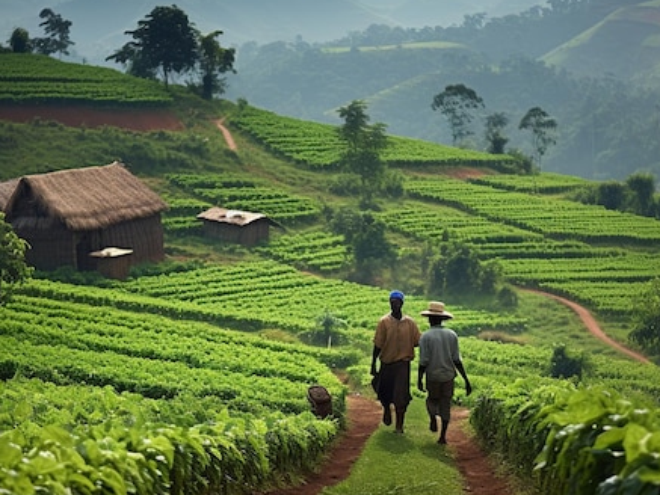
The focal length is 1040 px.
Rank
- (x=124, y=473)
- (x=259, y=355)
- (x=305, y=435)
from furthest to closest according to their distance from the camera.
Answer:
(x=259, y=355) > (x=305, y=435) > (x=124, y=473)

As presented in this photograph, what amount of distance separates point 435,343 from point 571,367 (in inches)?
1122

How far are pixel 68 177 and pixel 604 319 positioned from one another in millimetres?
31504

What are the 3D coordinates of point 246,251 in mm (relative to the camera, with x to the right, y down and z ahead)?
(-5344, 245, 66755)

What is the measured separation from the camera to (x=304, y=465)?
17.0m

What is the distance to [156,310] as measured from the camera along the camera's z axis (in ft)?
161

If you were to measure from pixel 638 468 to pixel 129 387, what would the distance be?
901 inches

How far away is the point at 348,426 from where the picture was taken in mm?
24471

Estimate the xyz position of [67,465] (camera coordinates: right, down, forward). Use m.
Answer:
(-2.24, 1.86, 8.81)

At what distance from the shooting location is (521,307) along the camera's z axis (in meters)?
60.6

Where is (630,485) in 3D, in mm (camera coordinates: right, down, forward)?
(2262, 1791, 7816)

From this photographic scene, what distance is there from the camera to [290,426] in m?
16.7

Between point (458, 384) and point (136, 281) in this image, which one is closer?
point (458, 384)

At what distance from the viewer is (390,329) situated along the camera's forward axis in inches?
730

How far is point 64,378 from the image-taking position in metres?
29.7

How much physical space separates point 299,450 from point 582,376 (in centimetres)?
3046

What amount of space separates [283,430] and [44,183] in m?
43.8

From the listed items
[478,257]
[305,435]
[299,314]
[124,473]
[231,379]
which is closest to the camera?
[124,473]

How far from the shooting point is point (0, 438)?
28.3ft

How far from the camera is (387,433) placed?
1943 centimetres

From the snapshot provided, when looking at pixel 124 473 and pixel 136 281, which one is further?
pixel 136 281

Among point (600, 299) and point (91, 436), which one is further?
point (600, 299)

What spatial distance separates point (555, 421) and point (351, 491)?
3.27m
